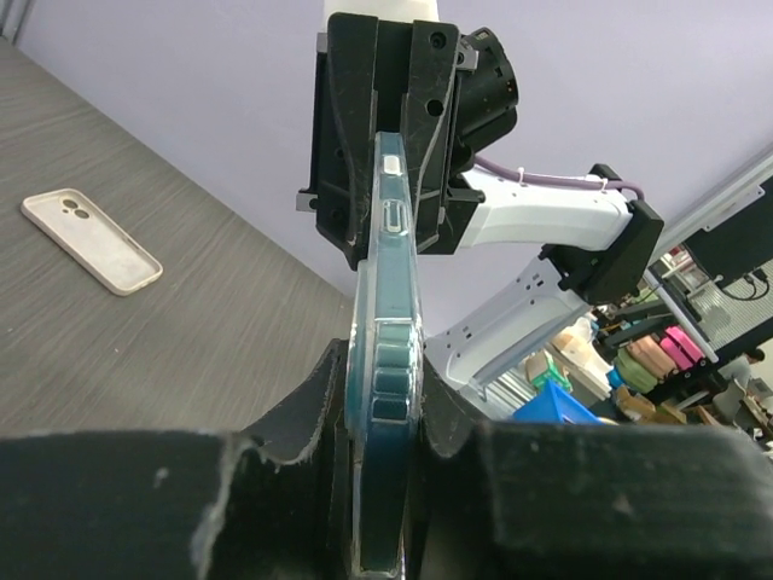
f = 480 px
Q: Longest side of the phone at x=65, y=214 — how long?
A) 24.9 cm B) 15.5 cm
A: B)
